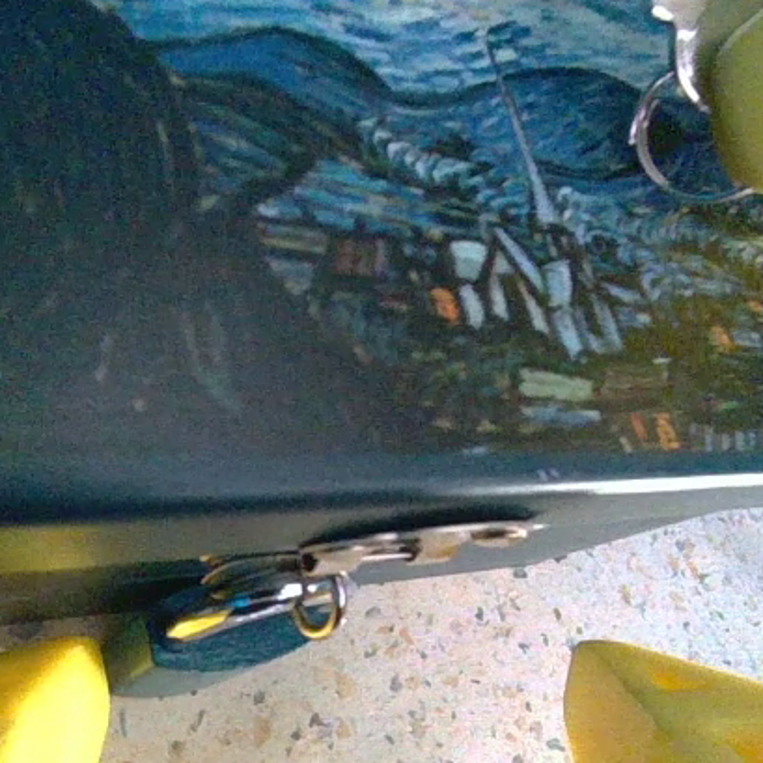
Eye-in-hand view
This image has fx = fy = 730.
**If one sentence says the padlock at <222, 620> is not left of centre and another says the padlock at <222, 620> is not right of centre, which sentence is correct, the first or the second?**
the second

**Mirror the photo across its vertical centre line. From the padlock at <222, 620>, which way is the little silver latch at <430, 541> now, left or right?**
left

